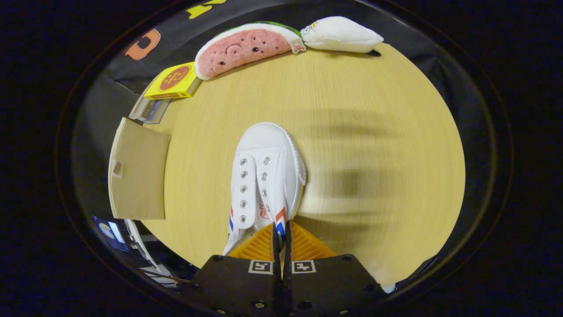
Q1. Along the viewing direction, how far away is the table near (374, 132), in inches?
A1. 6.6 inches

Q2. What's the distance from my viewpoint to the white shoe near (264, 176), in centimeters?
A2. 14.9 centimeters

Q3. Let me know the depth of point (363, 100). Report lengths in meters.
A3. 0.183 meters

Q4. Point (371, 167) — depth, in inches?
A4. 6.3 inches

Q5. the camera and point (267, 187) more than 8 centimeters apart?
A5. Yes

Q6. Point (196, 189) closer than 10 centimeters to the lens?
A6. No

